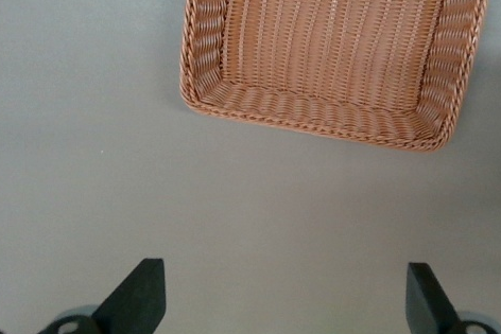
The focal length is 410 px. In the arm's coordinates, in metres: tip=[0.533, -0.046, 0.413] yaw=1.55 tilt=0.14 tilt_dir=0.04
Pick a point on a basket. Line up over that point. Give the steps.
Basket: pixel (333, 29)
Going straight down, the gripper lands at: (301, 111)
Offset right in the image ≈ 0.046 m
Offset up in the image ≈ 0.104 m
Image right, in the arm's axes = (cos(yaw), sin(yaw)) = (cos(1.55), sin(1.55)) = (0.021, 1.000)
Image up, in the arm's axes = (-sin(yaw), cos(yaw)) = (-1.000, 0.021)
Move = offset right × image right + offset up × image up = 0.046 × (0.021, 1.000) + 0.104 × (-1.000, 0.021) = (-0.103, 0.048) m
Target = tip + move = (0.533, -0.046) + (-0.103, 0.048) = (0.430, 0.002) m
Distance to move = √((-0.103)² + 0.048²) = 0.114 m
Already lined up (within 0.02 m)? 0.114 ≥ 0.02, so no
